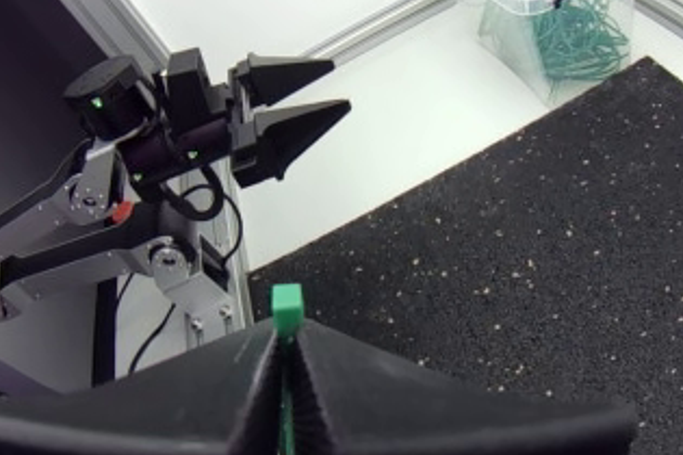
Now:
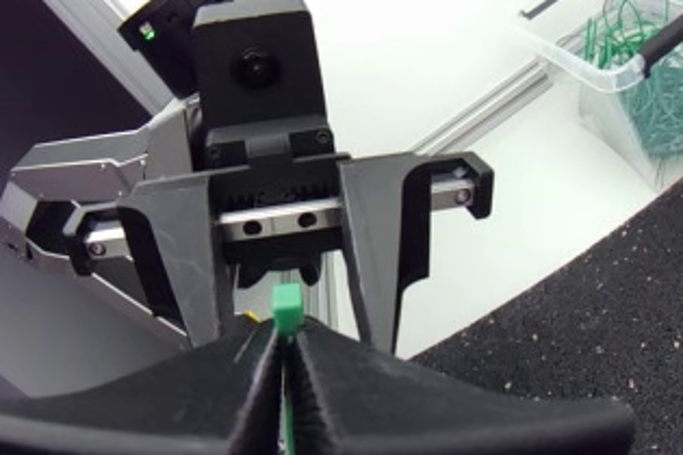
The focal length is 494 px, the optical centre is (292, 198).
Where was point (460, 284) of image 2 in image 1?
[354, 173]
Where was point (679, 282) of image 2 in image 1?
[570, 183]
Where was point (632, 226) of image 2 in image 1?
[526, 133]
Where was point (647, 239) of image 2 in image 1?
[540, 145]
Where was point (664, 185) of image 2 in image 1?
[556, 102]
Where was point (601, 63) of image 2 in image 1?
out of view
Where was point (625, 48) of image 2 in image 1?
out of view
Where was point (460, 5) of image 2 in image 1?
out of view
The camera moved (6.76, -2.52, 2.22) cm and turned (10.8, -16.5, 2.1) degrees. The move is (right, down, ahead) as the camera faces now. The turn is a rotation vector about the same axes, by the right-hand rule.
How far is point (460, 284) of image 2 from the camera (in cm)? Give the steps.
Match in image 1: (354, 173)
Lens distortion: too large to triangulate
Estimated depth ≈ 55.3 cm
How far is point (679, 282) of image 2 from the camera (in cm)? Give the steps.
Match in image 1: (570, 183)
Lens distortion: too large to triangulate
Estimated depth ≈ 32.8 cm
